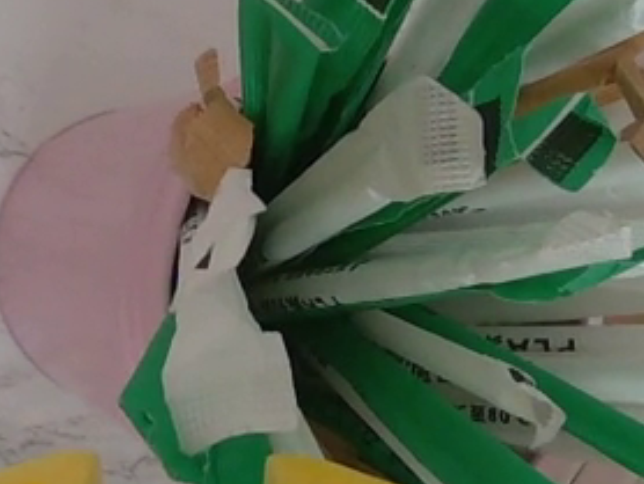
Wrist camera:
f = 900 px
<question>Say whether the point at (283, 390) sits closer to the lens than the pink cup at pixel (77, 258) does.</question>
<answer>yes</answer>
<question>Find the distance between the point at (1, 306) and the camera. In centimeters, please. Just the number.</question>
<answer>29.0</answer>
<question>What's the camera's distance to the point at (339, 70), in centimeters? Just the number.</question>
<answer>11.2</answer>
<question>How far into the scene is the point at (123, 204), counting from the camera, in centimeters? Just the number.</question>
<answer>19.2</answer>
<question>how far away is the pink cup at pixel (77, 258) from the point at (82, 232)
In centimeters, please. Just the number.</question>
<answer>0.6</answer>
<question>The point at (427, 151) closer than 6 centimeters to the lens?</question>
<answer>no</answer>
